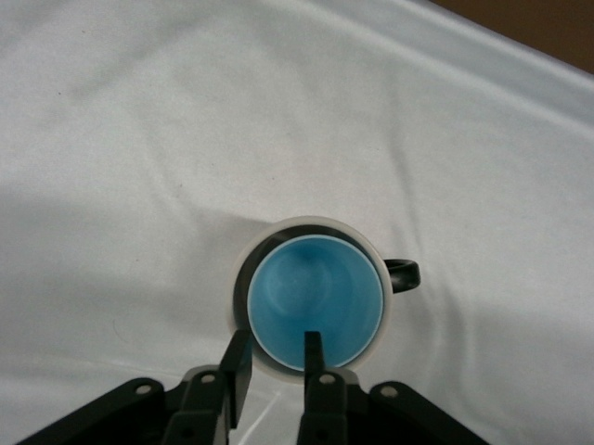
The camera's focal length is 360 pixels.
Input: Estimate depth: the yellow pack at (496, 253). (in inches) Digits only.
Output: Yellow pack not found.
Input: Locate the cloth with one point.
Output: (140, 139)
